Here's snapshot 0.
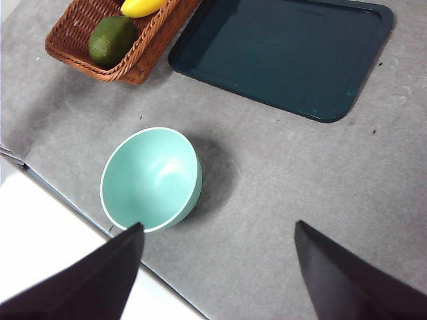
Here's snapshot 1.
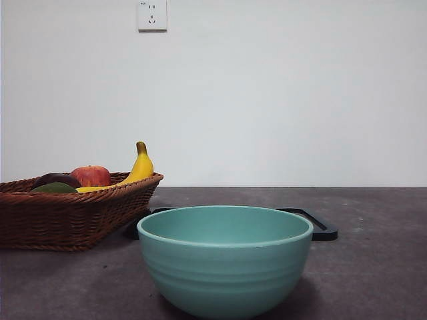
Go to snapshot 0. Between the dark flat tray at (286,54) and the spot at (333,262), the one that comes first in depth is the spot at (333,262).
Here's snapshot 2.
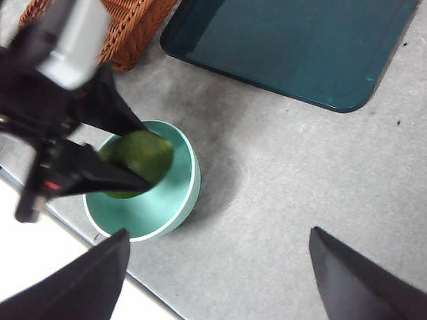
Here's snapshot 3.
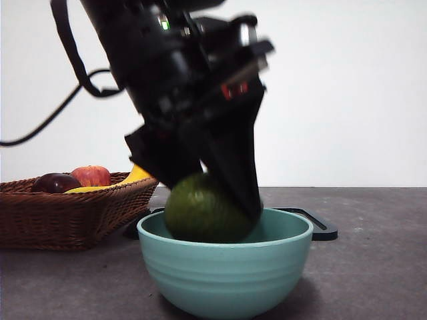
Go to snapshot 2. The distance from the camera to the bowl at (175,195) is 36cm.
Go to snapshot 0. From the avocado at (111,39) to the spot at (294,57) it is 26cm.
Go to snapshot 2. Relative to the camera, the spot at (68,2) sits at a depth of 19cm.
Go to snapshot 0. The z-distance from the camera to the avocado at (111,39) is 44cm.
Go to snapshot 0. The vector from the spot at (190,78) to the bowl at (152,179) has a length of 15cm.
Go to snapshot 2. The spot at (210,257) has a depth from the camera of 33cm.
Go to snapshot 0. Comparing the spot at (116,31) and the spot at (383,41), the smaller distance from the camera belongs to the spot at (383,41).
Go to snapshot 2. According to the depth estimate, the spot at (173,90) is 42cm from the camera.
